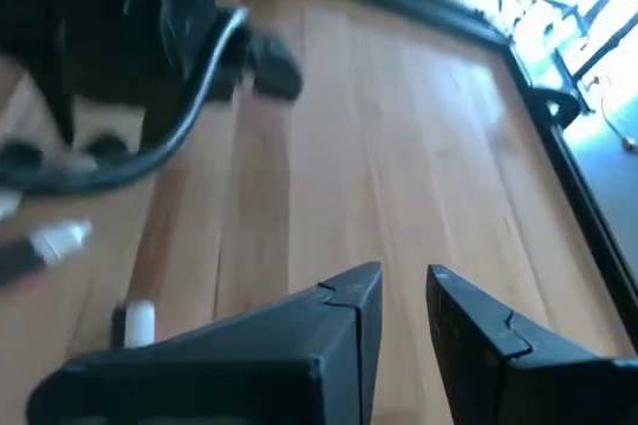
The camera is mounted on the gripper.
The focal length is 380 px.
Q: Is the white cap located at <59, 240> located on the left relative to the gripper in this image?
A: Yes.
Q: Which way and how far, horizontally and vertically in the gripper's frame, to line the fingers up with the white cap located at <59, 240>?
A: Left 6.8 inches; down 1.0 inches.
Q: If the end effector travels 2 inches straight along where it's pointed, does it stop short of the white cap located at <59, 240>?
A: Yes.
